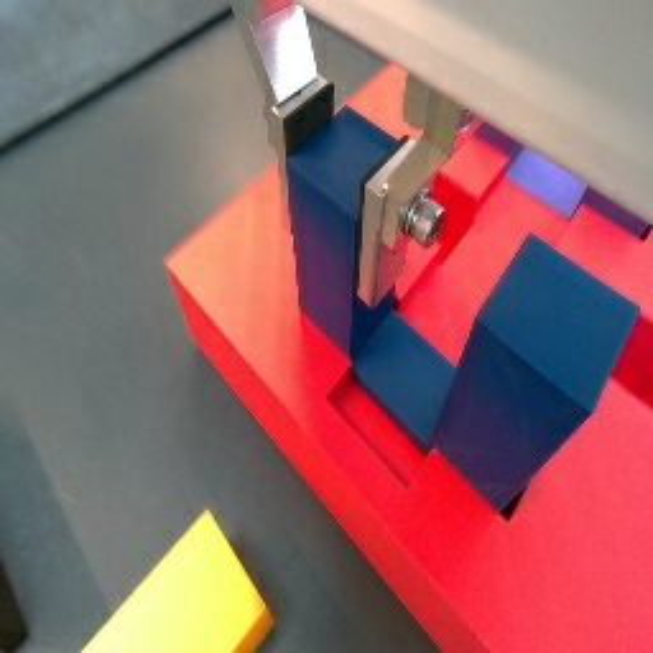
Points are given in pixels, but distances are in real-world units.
The Euclidean distance from the spot at pixel [371, 554] to the spot at pixel [256, 230] measures 126 millimetres.
Of the spot at pixel [544, 182] and the spot at pixel [80, 503], the lower depth value goes to the spot at pixel [80, 503].
Between the spot at pixel [248, 526] and the spot at pixel [417, 554], the object deeper in the scene is the spot at pixel [248, 526].
The distance from the camera to the spot at pixel [371, 554] is 172 millimetres.
Measured in 3D, the distance from the spot at pixel [417, 554] to the spot at pixel [80, 503] is 165 millimetres.
From the lens, the spot at pixel [577, 154] is about 64 millimetres away.
Seen from the camera, the spot at pixel [256, 230] lies at a depth of 201 millimetres.
